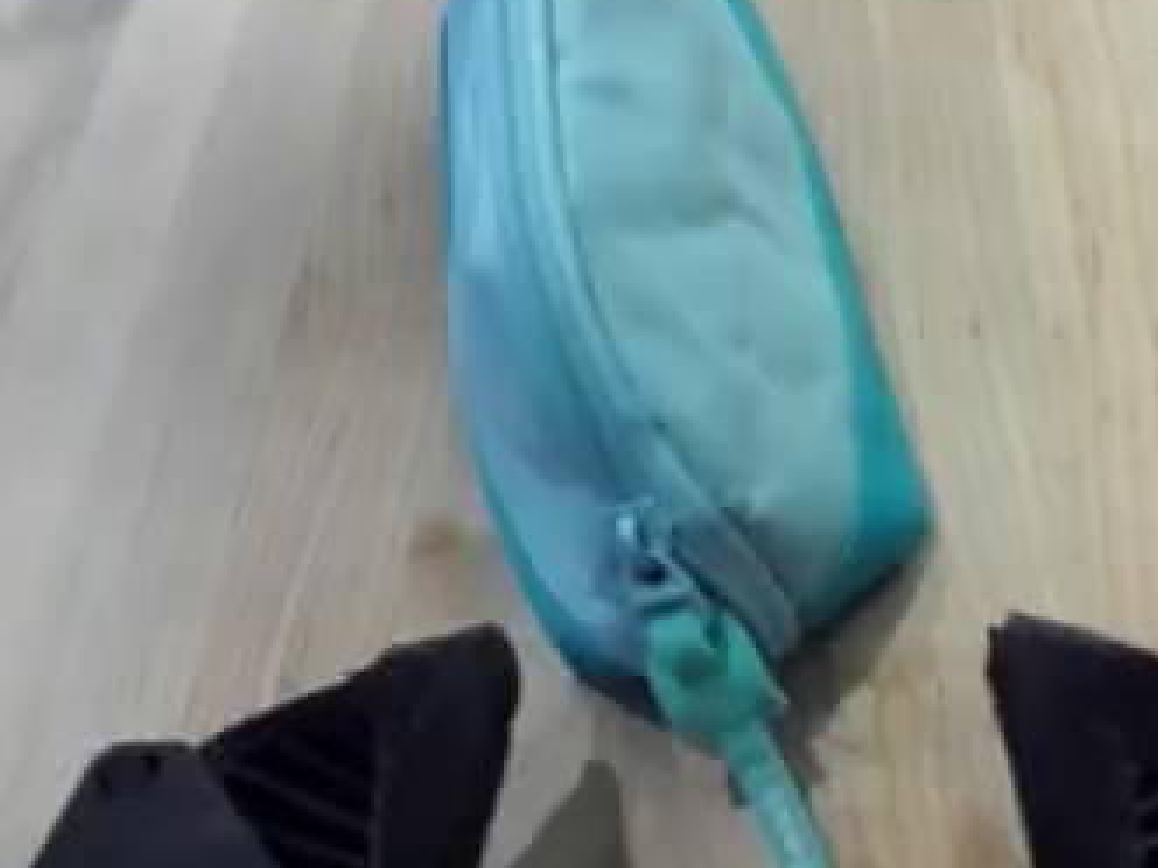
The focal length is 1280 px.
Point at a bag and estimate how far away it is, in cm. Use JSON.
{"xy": [701, 477], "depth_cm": 18.8}
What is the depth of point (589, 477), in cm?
18.9
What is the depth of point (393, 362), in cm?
30.7
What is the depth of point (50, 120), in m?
0.400
